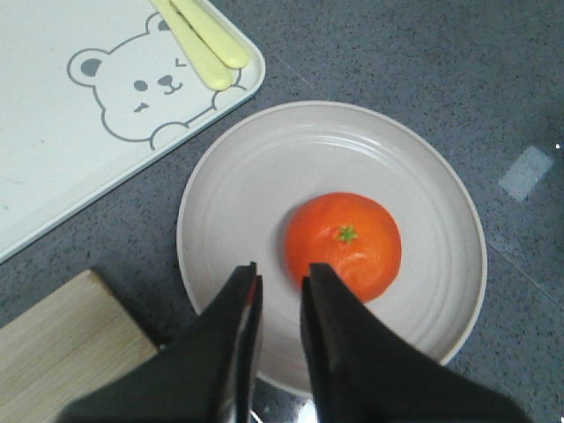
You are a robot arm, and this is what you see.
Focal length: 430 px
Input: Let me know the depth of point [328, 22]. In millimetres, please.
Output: 375 millimetres.
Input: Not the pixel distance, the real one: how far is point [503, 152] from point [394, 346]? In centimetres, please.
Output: 31.6 centimetres.
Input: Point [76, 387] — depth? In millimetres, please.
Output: 226 millimetres.
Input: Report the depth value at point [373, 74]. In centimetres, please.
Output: 35.9 centimetres.
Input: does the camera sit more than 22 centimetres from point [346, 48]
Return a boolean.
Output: True
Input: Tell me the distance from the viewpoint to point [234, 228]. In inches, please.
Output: 11.3 inches.
